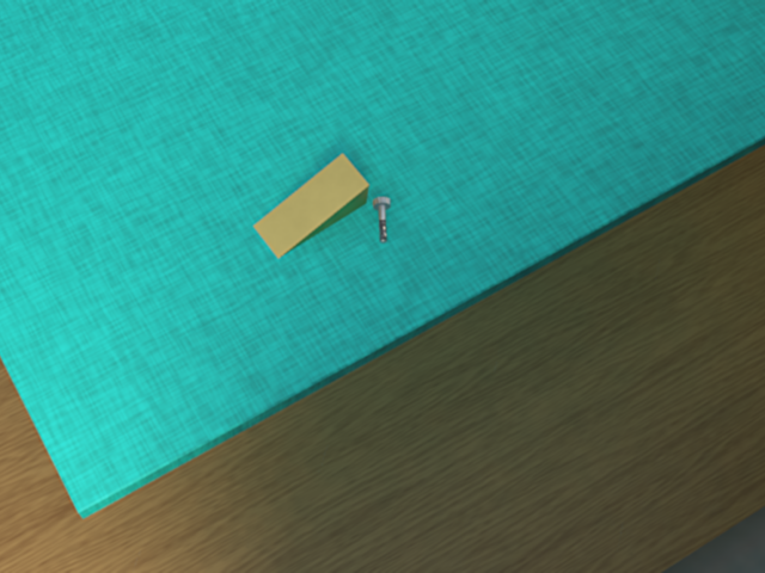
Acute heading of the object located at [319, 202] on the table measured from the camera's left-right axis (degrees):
37
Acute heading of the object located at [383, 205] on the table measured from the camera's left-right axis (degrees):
88
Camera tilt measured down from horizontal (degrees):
65
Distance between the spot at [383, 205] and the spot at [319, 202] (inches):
2.7
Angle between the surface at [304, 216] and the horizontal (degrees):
19
